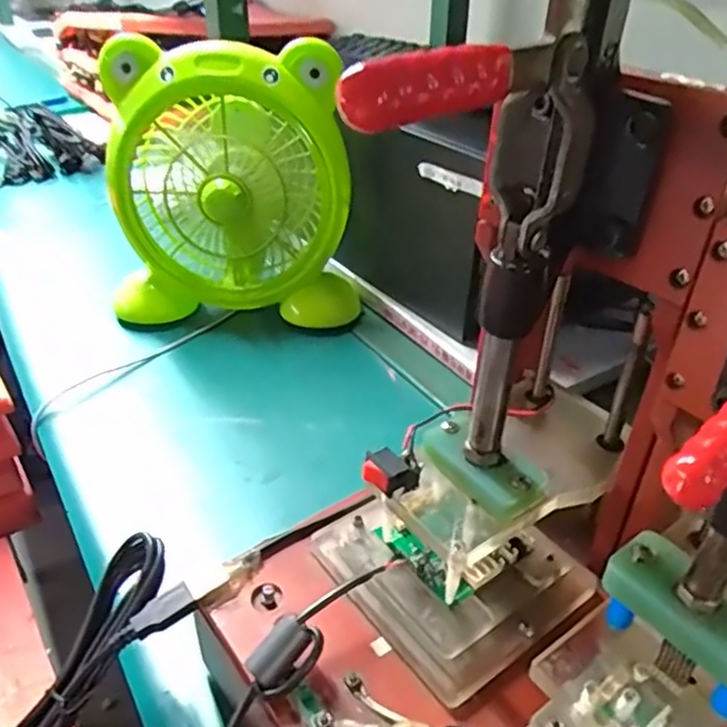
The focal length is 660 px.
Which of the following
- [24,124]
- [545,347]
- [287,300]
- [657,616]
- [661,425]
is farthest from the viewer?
[24,124]

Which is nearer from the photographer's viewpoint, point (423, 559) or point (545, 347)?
point (423, 559)

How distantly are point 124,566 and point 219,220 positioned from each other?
389 millimetres

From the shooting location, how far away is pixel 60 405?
602 mm

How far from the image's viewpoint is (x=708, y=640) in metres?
0.228

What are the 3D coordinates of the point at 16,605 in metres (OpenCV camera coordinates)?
(-0.371, 0.259, 0.705)

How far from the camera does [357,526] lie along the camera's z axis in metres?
0.345

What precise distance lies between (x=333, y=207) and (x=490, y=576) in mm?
421

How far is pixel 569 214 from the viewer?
10.08 inches

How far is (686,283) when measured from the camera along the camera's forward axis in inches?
9.61

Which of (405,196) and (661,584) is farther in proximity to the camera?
(405,196)

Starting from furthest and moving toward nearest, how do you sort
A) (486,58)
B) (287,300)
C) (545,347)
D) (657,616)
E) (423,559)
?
(287,300)
(545,347)
(423,559)
(657,616)
(486,58)

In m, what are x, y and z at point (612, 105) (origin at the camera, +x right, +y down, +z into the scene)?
(0.088, -0.091, 0.232)

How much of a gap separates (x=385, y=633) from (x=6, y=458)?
2.075ft

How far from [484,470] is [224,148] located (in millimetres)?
473

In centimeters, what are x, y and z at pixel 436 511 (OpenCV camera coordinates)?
(3.9, 7.9, 35.1)

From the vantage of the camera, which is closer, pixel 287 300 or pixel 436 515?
pixel 436 515

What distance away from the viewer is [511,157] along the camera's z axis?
0.243 m

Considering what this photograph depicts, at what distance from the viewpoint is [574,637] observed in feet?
0.902

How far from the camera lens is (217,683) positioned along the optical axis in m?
0.383

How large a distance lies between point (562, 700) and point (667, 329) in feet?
0.506

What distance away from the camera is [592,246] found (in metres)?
0.262

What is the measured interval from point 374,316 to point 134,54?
339mm
